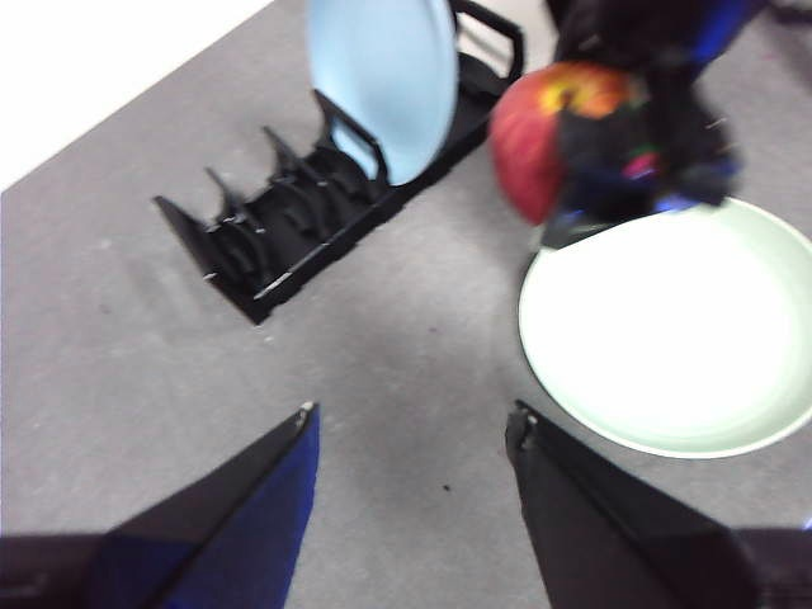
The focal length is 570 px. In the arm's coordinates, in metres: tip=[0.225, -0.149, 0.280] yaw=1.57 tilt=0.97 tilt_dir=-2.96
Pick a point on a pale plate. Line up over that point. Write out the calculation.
Pale plate: pixel (666, 324)
Spot straight below the gripper: (536, 587)
Error right in the picture: about 0.113 m
Error up in the picture: about 0.163 m
Picture right, in the arm's axes = (cos(yaw), sin(yaw)) = (cos(1.57), sin(1.57)) = (0.001, 1.000)
Picture up, in the arm's axes = (-sin(yaw), cos(yaw)) = (-1.000, 0.001)
Move = error right * picture right + error up * picture up = 0.113 * (0.001, 1.000) + 0.163 * (-1.000, 0.001) = (-0.163, 0.113) m
New position = tip + move = (0.225, -0.149) + (-0.163, 0.113) = (0.062, -0.036) m
Length of the move = sqrt((-0.163)^2 + 0.113^2) = 0.198 m
Already lined up (within 0.02 m)? 0.198 >= 0.02, so no
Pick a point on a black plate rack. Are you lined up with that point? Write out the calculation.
Black plate rack: pixel (269, 240)
Spot straight below the gripper: (536, 587)
Error right in the picture: about -0.203 m
Error up in the picture: about 0.295 m
Picture right, in the arm's axes = (cos(yaw), sin(yaw)) = (cos(1.57), sin(1.57)) = (0.001, 1.000)
Picture up, in the arm's axes = (-sin(yaw), cos(yaw)) = (-1.000, 0.001)
Move = error right * picture right + error up * picture up = -0.203 * (0.001, 1.000) + 0.295 * (-1.000, 0.001) = (-0.295, -0.203) m
New position = tip + move = (0.225, -0.149) + (-0.295, -0.203) = (-0.070, -0.352) m
Length of the move = sqrt((-0.295)^2 + (-0.203)^2) = 0.358 m
Lined up (within 0.02 m)? 0.358 >= 0.02, so no
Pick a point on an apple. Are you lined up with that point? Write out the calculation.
Apple: pixel (523, 127)
Spot straight below the gripper: (536, 587)
Error right in the picture: about 0.036 m (measured parallel to the ground, though from here the point appears left of the landing spot)
Error up in the picture: about 0.160 m
Picture right, in the arm's axes = (cos(yaw), sin(yaw)) = (cos(1.57), sin(1.57)) = (0.001, 1.000)
Picture up, in the arm's axes = (-sin(yaw), cos(yaw)) = (-1.000, 0.001)
Move = error right * picture right + error up * picture up = 0.036 * (0.001, 1.000) + 0.160 * (-1.000, 0.001) = (-0.160, 0.036) m
New position = tip + move = (0.225, -0.149) + (-0.160, 0.036) = (0.065, -0.113) m
Length of the move = sqrt((-0.160)^2 + 0.036^2) = 0.164 m
Lined up (within 0.02 m)? 0.164 >= 0.02, so no
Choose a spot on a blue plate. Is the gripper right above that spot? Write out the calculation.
Blue plate: pixel (382, 53)
Spot straight below the gripper: (536, 587)
Error right in the picture: about -0.068 m
Error up in the picture: about 0.402 m
Picture right, in the arm's axes = (cos(yaw), sin(yaw)) = (cos(1.57), sin(1.57)) = (0.001, 1.000)
Picture up, in the arm's axes = (-sin(yaw), cos(yaw)) = (-1.000, 0.001)
Move = error right * picture right + error up * picture up = -0.068 * (0.001, 1.000) + 0.402 * (-1.000, 0.001) = (-0.402, -0.068) m
New position = tip + move = (0.225, -0.149) + (-0.402, -0.068) = (-0.177, -0.217) m
Length of the move = sqrt((-0.402)^2 + (-0.068)^2) = 0.408 m
Lined up (within 0.02 m)? 0.408 >= 0.02, so no
